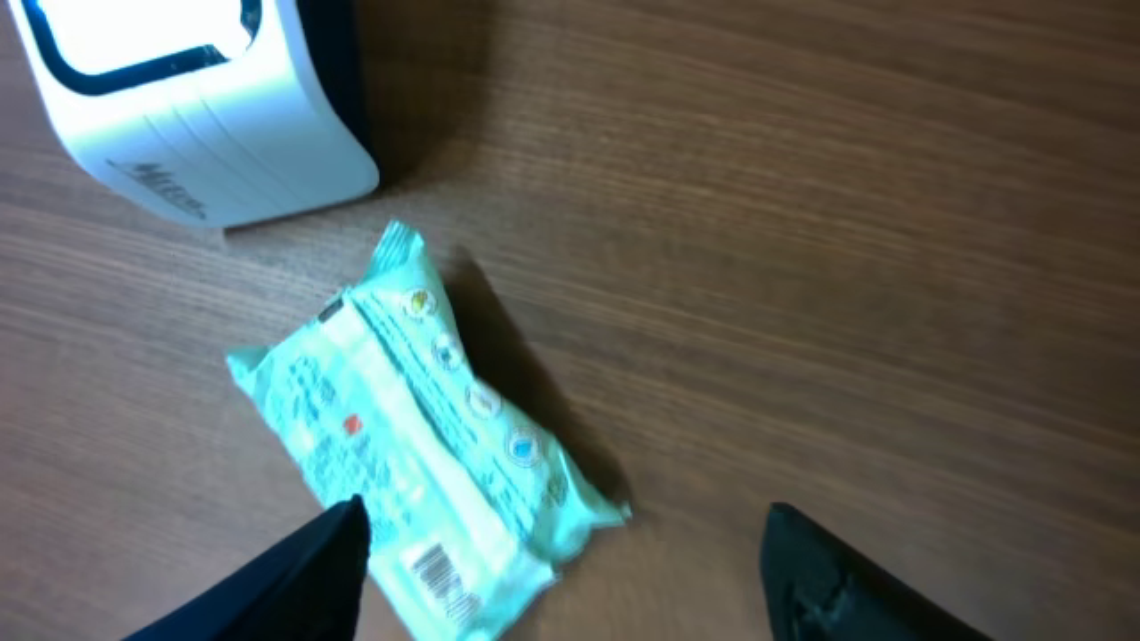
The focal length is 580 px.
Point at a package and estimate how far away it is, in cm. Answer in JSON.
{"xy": [401, 435], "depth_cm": 18.3}
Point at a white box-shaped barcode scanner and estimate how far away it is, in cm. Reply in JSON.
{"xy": [203, 91], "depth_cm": 17.0}
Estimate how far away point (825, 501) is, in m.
0.186
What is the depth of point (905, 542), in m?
0.181
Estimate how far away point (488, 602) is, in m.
0.179
